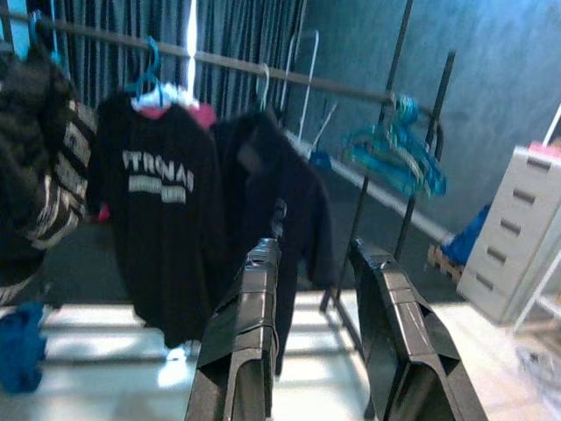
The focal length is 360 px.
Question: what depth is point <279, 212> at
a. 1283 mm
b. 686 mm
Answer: b.

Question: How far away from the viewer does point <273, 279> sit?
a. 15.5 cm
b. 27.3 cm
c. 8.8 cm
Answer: c.

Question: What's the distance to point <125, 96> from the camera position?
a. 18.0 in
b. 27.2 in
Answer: b.

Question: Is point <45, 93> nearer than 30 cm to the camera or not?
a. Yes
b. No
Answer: b.

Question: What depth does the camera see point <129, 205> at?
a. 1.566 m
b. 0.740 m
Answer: b.

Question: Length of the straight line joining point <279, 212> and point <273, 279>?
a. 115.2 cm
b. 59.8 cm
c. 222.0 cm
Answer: b.

